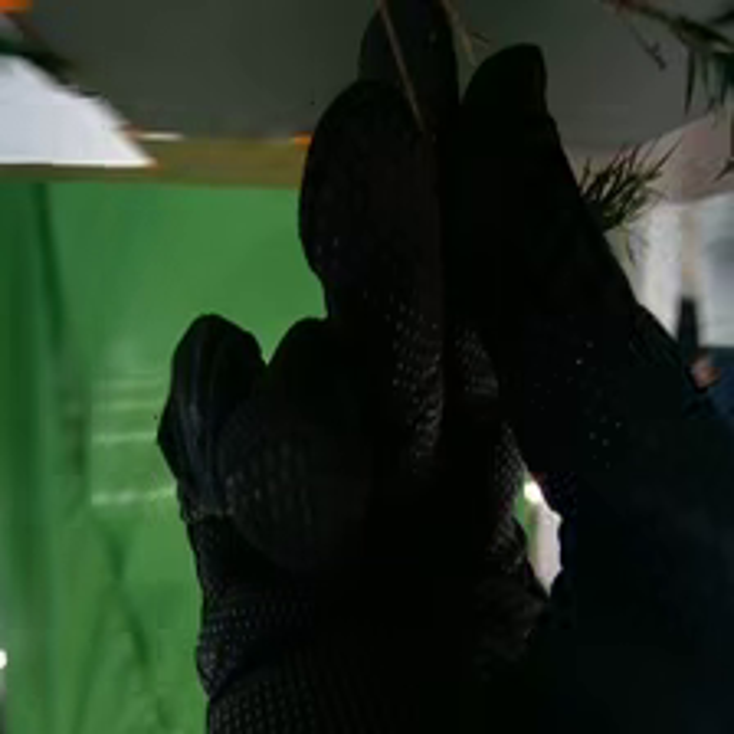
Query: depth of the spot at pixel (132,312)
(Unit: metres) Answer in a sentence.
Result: Measured from the camera, the spot at pixel (132,312) is 1.154 m away.
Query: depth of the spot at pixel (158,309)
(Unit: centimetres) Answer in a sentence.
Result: The camera is separated from the spot at pixel (158,309) by 117.2 cm.
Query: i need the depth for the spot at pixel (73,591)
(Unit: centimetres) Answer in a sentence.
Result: The spot at pixel (73,591) appears at a camera distance of 115.6 cm.
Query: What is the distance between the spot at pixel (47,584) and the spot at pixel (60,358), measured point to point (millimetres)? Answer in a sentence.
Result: distance from the spot at pixel (47,584) to the spot at pixel (60,358) is roughly 398 mm
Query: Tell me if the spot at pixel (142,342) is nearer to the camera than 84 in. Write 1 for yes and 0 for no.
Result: 1
